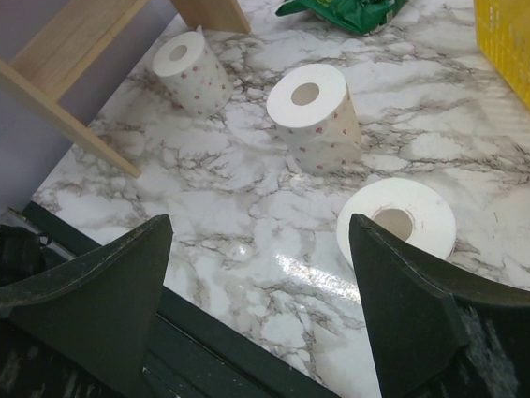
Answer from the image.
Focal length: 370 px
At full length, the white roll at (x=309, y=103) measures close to 5.9 in.
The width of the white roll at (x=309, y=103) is 3.9 in.
